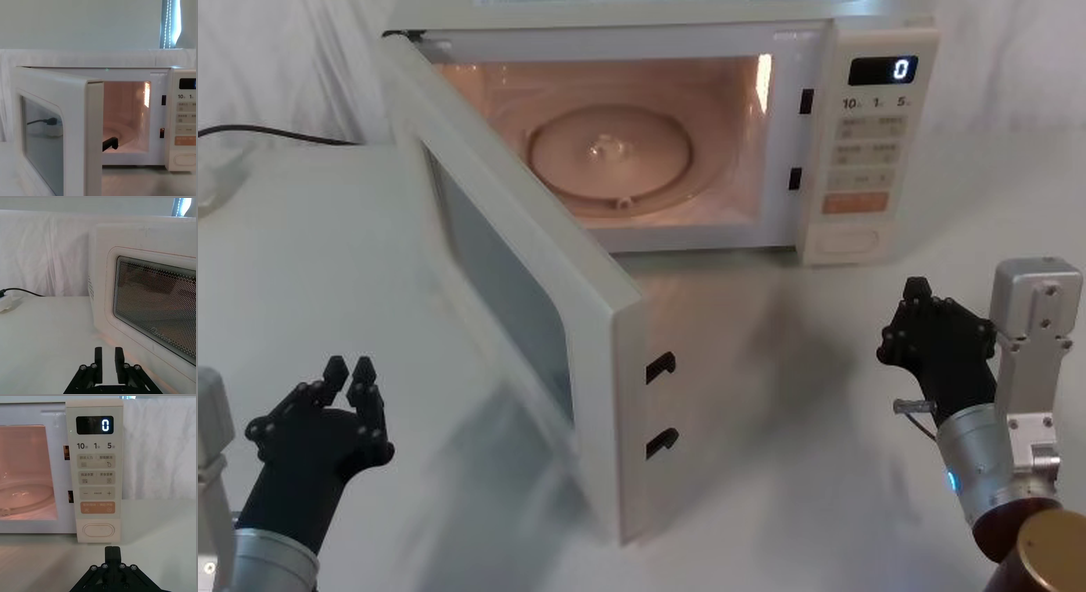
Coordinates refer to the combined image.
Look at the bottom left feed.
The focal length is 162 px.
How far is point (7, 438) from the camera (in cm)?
50.6
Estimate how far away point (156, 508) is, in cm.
46.2
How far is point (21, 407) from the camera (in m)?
0.22
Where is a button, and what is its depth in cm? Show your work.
Location: (98, 531)
Endpoints: (82, 530), (114, 530)
Size in the image = 114 − 82 = 32 px
Real size ≈ 5.7 cm
Depth = focal length × real size ÷ size in the image = 162 × 5.7 ÷ 32 = 28.9 cm
